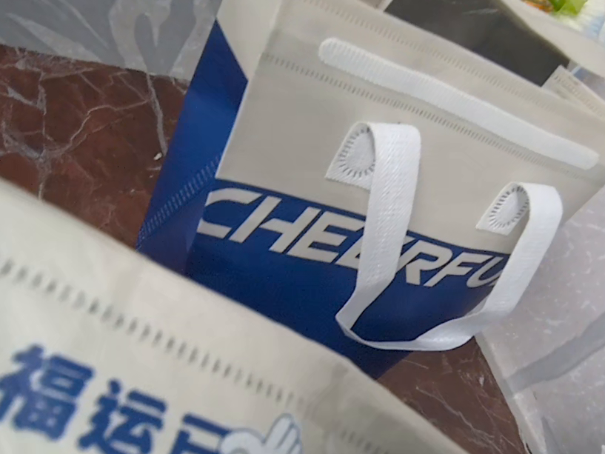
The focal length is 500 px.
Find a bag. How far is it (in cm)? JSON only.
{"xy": [393, 140], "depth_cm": 20.4}
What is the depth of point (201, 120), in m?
0.287
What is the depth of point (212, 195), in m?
0.215
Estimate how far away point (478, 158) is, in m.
0.232
